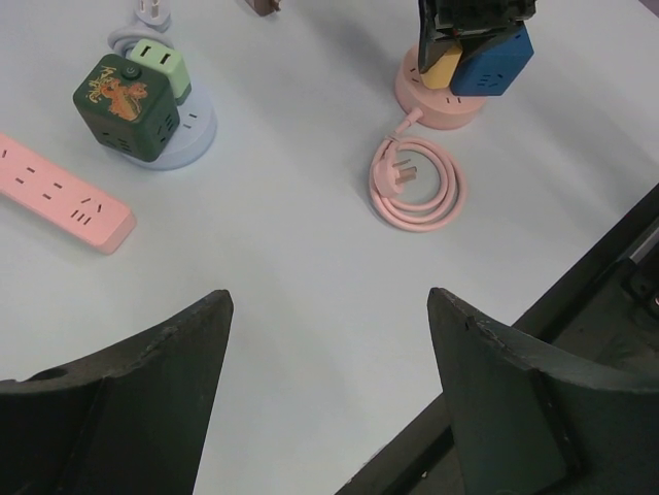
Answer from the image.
Measured horizontally, which is nearer the left border of the photo: the blue cube seen at (486, 74) or the dark green cube seen at (125, 100)?
the dark green cube

If this photo were placed immediately to the right of another photo, would the dark green cube seen at (125, 100) be closer to the join than to this photo's outer edge?
yes

Split the photo with one vertical cut so the blue cube seen at (486, 74) and the long pink power strip land in different parts: is the blue cube seen at (486, 74) in the right or left part?
right

Reading the picture upward from its lower edge, which comes last, the long pink power strip or the blue cube seen at (486, 74)?
the blue cube

Scanning this photo from top to bottom, which of the long pink power strip or the blue cube seen at (486, 74) do you reach last?
the long pink power strip

Suppose the long pink power strip is slid to the right in the camera's view while the gripper stays still. Relative to the gripper, is the long pink power strip moving away from it or toward it?
toward it

